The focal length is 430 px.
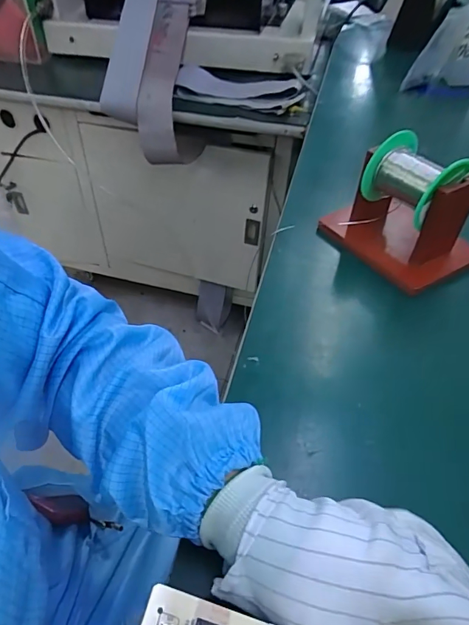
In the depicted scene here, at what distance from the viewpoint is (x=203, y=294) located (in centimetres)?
132.2

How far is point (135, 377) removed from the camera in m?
0.272

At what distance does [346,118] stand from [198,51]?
0.409 m

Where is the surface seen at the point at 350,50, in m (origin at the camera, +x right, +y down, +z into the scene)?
(0.234, -0.541, 0.969)

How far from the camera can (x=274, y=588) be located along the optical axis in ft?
0.654

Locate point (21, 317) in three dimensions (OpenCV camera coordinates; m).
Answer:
(-0.139, 0.004, 0.270)

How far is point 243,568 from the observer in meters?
0.209

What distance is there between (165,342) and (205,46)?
840mm

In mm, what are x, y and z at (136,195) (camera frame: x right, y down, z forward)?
(-268, -310, 1169)

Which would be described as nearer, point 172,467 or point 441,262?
point 172,467

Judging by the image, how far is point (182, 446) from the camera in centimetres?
23.7

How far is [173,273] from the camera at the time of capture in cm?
130.8

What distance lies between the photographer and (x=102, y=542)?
382mm

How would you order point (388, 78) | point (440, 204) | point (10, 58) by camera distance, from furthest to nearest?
point (10, 58), point (388, 78), point (440, 204)

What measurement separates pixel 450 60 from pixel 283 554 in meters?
0.854

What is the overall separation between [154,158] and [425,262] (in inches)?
25.92

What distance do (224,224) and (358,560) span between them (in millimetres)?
1014

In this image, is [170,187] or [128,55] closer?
[128,55]

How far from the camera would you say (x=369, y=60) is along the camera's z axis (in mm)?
1007

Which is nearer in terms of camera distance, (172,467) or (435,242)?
(172,467)

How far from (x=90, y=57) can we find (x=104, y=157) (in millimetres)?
213

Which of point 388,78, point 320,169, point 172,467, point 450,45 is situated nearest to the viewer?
point 172,467

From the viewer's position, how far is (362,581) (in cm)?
19.2
